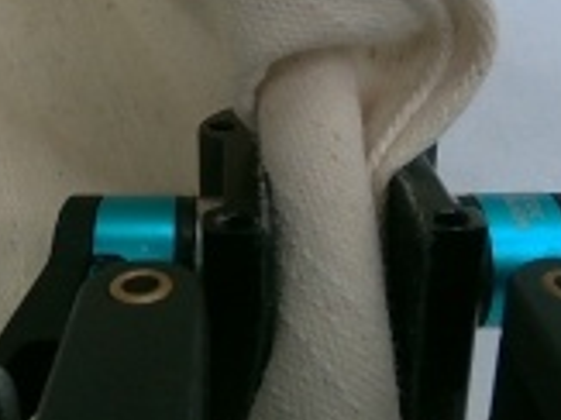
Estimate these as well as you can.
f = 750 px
Operator: At which pixel can you see a cream cloth, and how far away, in millimeters? Don't guess: give can't see it if it isn't shown.
Robot: <328, 246>, 86 mm
Operator: Guess how far the spot at pixel <352, 46> is from the lens. Use millimeters. Digits only.
Robot: 93
